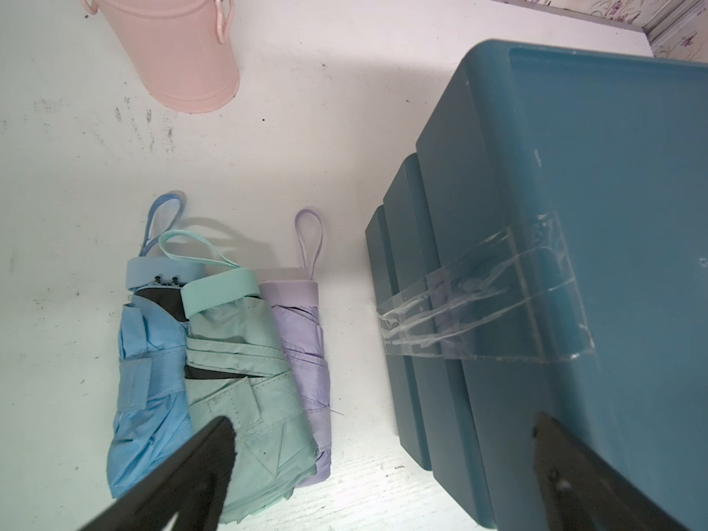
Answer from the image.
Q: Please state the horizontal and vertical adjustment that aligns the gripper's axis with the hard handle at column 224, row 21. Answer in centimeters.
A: 14.2 cm to the left and 14.6 cm up
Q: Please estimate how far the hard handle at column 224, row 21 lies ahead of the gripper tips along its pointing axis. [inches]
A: 10.0 in
